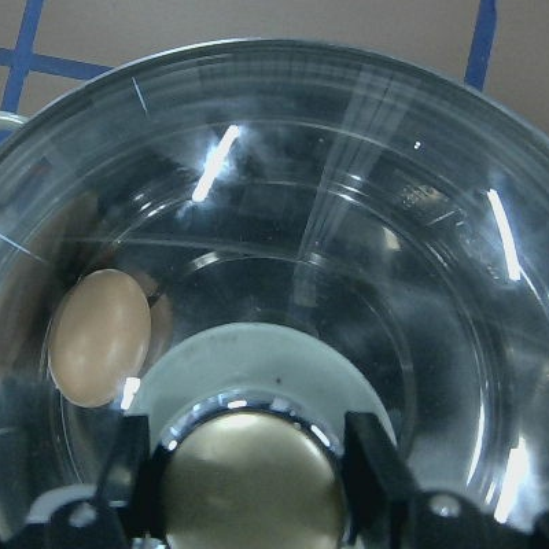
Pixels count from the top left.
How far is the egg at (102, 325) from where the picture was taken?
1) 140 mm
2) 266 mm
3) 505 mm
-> 2
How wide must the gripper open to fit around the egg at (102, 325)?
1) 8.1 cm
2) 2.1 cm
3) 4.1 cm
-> 3
